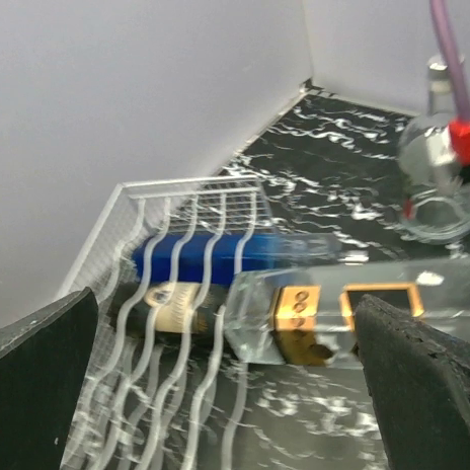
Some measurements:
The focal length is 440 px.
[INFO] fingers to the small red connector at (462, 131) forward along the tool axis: 11 cm
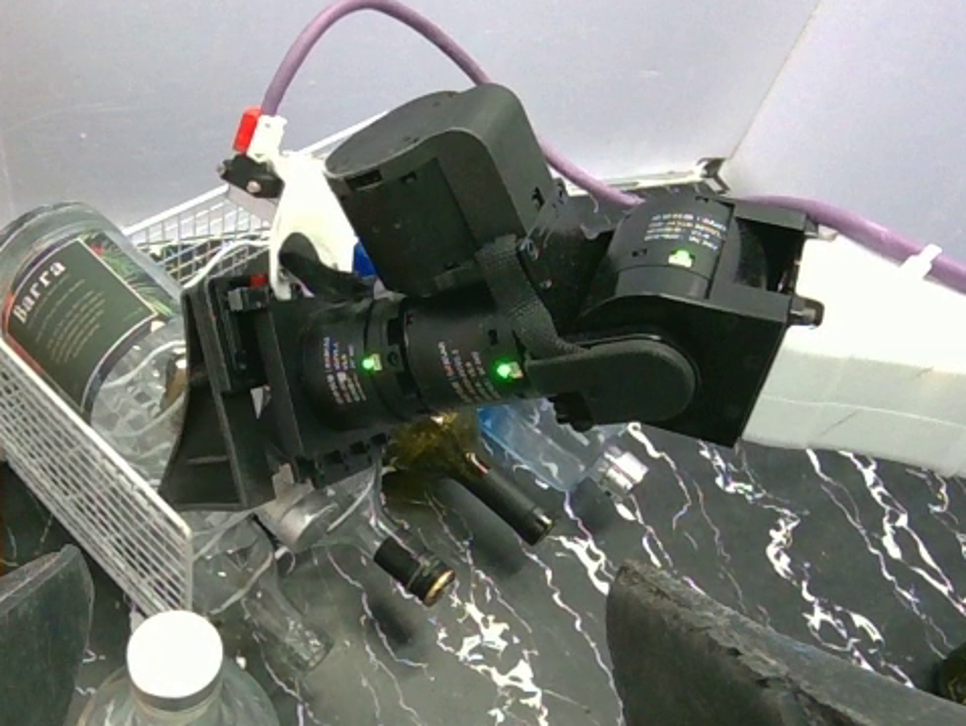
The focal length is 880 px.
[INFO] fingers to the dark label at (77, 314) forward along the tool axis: 26 cm
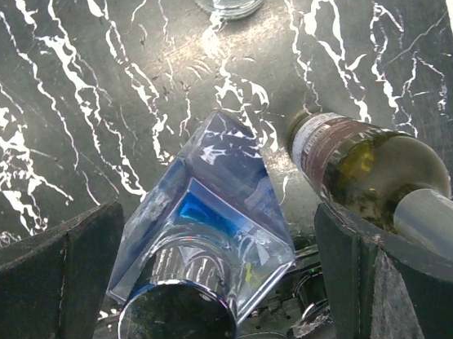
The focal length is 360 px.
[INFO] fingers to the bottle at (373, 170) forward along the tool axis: 5 cm
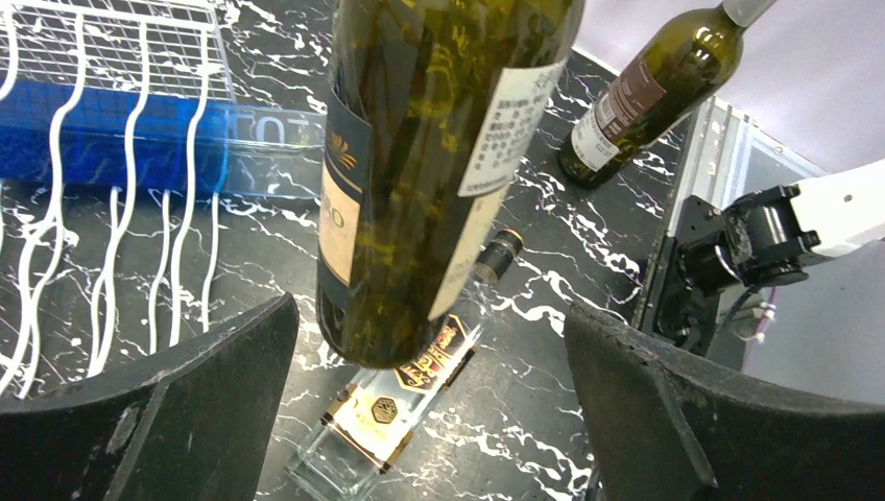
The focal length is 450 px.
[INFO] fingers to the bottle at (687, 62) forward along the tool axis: 28 cm
